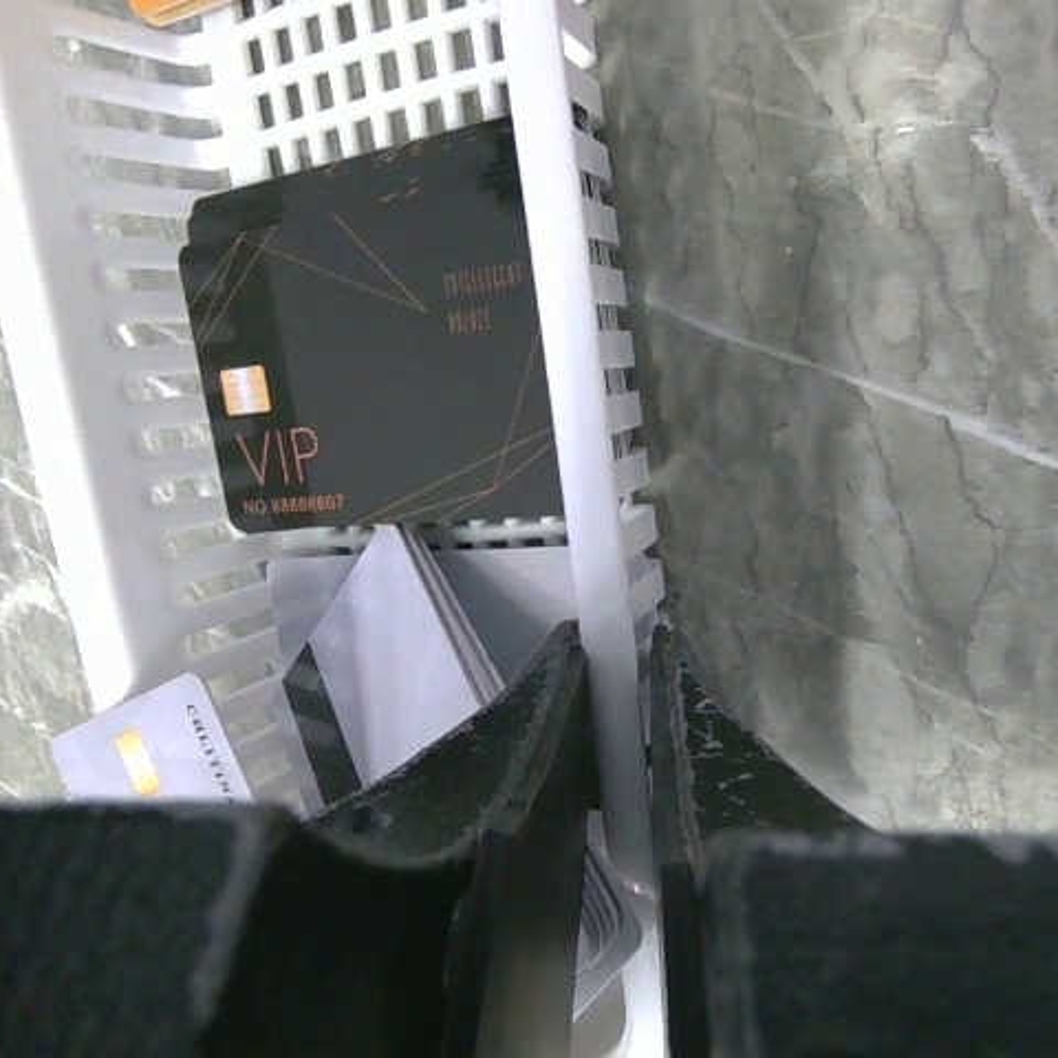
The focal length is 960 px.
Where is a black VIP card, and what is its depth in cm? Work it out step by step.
Position in the image: (375, 331)
Edge pixels: (341, 162), (390, 520)
Size in pixels = √((390 − 341)² + (520 − 162)²) = 361 px
Physical size ≈ 6.2 cm
Depth = focal length × physical size / size in pixels = 960 × 6.2 / 361 = 16.5 cm
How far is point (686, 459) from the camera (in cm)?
16.3
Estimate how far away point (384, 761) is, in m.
0.164
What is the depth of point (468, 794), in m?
0.082
